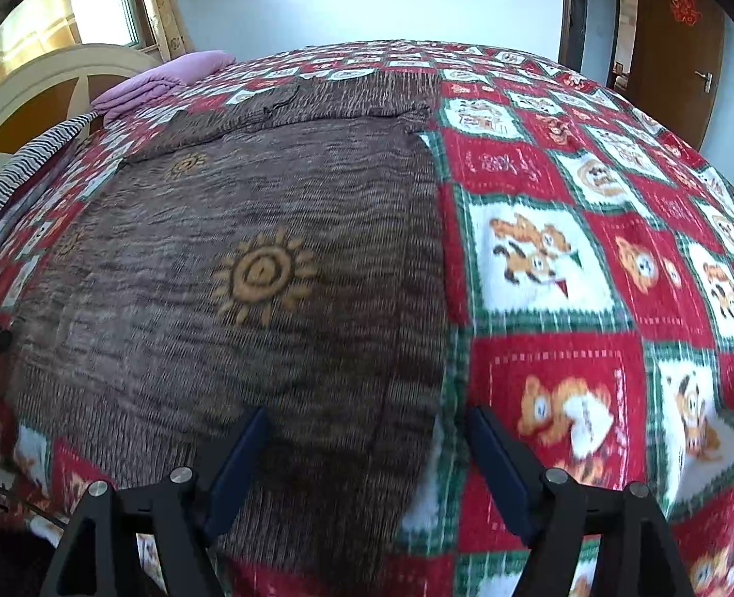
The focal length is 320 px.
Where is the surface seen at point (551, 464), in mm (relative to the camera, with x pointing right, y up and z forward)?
(71, -61, 94)

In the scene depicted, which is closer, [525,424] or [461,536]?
[461,536]

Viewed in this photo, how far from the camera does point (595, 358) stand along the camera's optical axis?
114mm

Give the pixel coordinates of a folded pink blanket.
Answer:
(167, 76)

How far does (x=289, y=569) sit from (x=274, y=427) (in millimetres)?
57

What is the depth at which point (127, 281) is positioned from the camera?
6.62 inches

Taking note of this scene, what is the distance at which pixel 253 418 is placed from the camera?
9.6 cm

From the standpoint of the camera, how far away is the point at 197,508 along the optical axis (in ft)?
0.183

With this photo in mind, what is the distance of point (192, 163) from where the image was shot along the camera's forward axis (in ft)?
0.903

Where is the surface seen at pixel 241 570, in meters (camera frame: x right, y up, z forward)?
(-0.049, -0.103, 0.081)

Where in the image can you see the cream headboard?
(28, 89)

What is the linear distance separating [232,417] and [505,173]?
0.221 meters

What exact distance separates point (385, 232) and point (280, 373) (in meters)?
0.085

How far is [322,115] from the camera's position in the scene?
28.4cm

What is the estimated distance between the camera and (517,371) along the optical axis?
11.8cm

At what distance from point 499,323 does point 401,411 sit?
2.32 inches

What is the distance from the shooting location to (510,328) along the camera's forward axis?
129 millimetres

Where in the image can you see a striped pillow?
(17, 177)

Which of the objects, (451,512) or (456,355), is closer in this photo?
(451,512)
